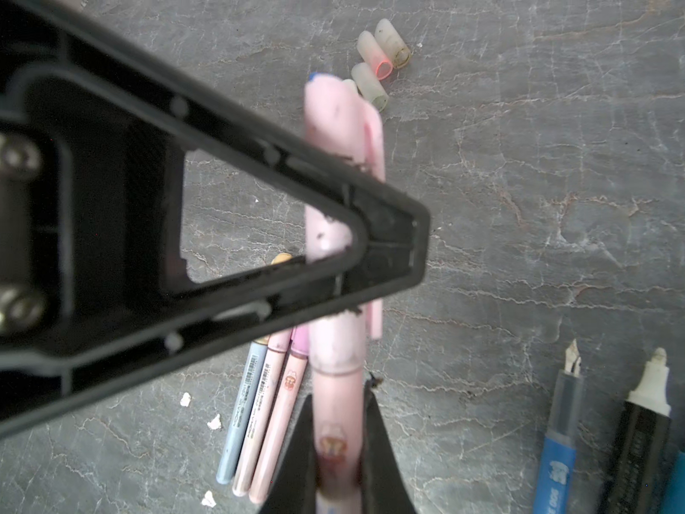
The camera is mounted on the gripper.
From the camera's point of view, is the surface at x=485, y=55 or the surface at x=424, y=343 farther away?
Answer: surface at x=485, y=55
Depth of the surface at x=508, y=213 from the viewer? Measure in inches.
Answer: 7.1
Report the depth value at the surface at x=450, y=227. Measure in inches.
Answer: 7.4
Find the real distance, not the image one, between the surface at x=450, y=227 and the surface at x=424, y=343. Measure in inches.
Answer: 2.7
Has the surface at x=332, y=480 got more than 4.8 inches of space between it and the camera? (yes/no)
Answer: No
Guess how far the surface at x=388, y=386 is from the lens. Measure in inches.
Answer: 6.9
